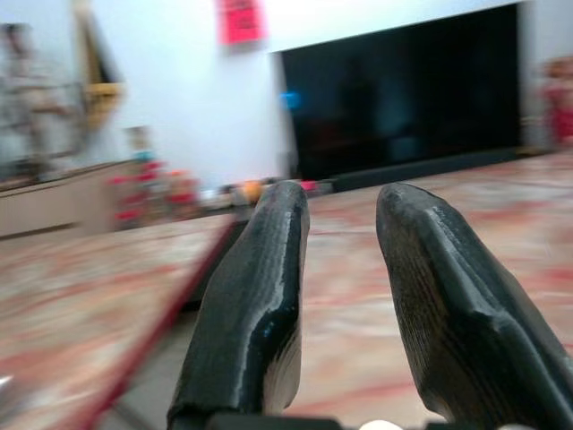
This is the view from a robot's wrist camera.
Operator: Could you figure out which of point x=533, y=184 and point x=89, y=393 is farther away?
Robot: Point x=533, y=184.
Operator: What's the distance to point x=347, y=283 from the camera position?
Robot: 46.7 centimeters.
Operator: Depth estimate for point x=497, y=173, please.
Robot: 90.6 centimeters.
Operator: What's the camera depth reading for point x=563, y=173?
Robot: 84.5 centimeters.
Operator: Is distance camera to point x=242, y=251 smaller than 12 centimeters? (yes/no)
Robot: Yes.
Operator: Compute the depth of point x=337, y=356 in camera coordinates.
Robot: 33.1 centimeters.
